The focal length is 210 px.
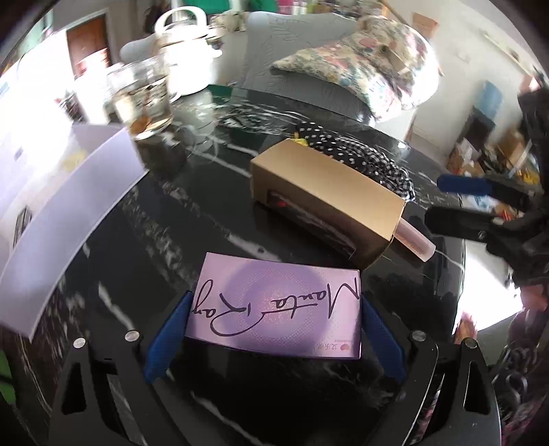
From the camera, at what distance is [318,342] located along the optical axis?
0.089 meters

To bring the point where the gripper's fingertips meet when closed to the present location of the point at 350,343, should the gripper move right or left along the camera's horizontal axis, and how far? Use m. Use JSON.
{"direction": "right", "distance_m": 0.038}

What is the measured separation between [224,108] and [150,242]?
0.779ft

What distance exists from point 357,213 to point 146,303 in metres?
0.141

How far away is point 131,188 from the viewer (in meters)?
0.171

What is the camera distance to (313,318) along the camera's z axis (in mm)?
96

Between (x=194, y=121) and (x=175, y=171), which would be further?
(x=194, y=121)

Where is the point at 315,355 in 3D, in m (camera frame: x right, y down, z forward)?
(0.020, 0.058, 0.086)

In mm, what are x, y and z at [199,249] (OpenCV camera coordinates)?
(-50, 12, 139)

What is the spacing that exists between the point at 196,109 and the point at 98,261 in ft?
0.868

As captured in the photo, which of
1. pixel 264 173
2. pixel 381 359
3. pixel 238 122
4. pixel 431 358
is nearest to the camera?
pixel 431 358

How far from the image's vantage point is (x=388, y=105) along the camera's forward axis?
33.1cm

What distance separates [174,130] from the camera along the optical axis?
0.774 ft

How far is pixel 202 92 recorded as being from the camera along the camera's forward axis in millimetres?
330

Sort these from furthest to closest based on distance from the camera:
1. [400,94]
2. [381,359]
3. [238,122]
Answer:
[400,94] → [238,122] → [381,359]

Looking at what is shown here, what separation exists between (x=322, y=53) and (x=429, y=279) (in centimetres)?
43.9

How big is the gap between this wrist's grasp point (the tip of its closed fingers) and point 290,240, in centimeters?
3.5

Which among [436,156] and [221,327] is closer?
[221,327]

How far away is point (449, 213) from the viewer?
3.46 inches

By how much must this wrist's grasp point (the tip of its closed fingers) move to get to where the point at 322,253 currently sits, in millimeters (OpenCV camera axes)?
(34, -21, 10)

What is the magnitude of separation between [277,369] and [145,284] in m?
0.100

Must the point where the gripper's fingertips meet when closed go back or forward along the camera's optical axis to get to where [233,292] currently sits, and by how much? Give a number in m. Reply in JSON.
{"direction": "back", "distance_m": 0.026}

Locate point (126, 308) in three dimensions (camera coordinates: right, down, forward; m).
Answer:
(-0.098, 0.051, 0.109)

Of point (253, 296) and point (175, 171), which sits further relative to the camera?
point (175, 171)

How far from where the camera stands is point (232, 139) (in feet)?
0.717

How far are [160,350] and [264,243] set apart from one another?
0.314 feet

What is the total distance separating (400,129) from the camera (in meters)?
1.137
